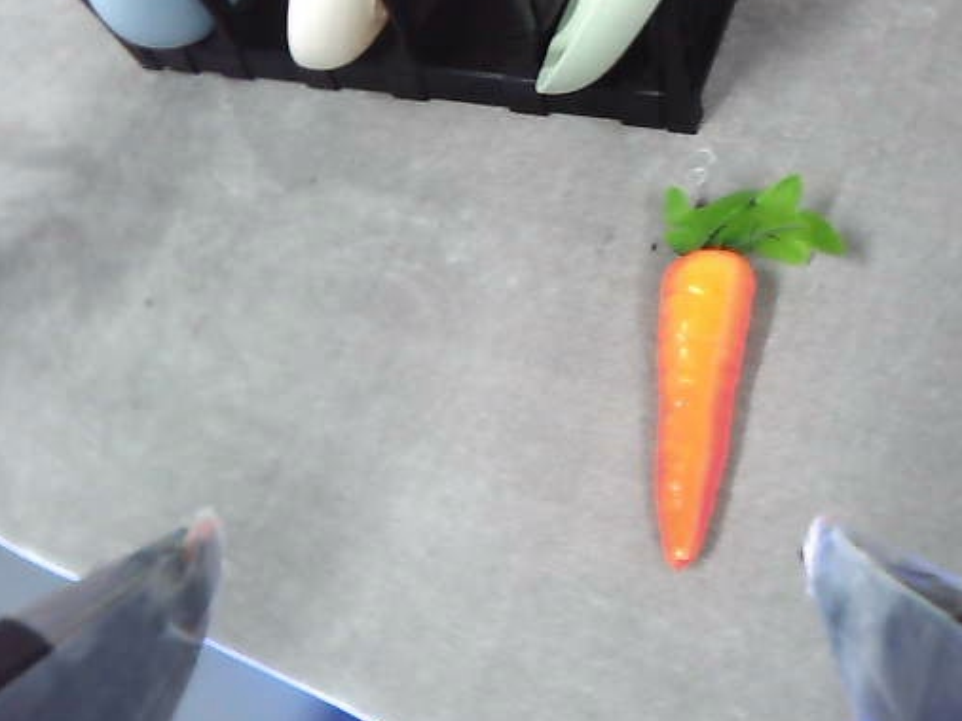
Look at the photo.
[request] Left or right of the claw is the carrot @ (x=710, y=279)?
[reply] Right, that's it.
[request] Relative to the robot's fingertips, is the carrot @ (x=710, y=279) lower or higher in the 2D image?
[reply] In the 2D image, the carrot @ (x=710, y=279) appears higher than the robot's fingertips.
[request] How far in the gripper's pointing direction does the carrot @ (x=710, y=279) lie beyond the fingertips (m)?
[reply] Looks like 0.25 m.
